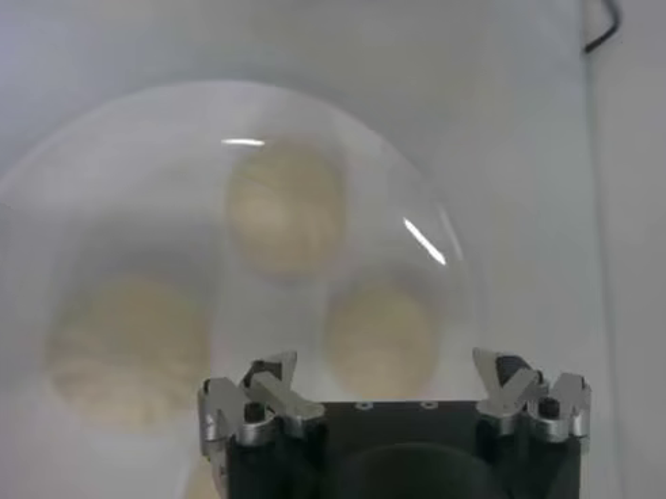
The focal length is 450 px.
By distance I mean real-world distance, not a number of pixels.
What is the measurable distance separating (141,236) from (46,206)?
0.049 metres

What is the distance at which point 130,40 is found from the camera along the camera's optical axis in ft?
0.953

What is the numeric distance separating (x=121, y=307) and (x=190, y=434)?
0.084 m

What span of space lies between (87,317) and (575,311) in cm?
39.2

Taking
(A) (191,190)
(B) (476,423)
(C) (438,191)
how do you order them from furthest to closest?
(C) (438,191) → (A) (191,190) → (B) (476,423)

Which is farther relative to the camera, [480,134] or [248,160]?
[480,134]

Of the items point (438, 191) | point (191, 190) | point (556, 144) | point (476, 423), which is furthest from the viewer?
point (556, 144)

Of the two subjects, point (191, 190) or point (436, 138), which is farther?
point (436, 138)

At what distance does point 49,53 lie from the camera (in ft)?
0.895

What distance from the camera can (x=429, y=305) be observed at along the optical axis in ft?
1.113

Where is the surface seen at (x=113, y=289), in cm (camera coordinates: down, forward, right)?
(2.3, 26.3, -12.3)

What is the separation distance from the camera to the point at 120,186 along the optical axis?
27.1 centimetres

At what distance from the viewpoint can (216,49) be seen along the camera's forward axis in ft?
1.016

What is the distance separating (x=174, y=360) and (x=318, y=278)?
0.102m

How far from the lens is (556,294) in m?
0.397

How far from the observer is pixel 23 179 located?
254 mm

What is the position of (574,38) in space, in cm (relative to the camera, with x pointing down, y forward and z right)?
(-22.4, 45.8, 25.6)

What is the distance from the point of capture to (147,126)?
0.911 feet

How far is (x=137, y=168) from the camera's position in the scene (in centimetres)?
27.5

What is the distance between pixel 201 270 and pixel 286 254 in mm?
55

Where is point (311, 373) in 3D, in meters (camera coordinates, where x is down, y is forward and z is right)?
(0.082, 0.298, -0.014)

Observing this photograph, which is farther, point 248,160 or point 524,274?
point 524,274

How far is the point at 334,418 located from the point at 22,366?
0.183 metres
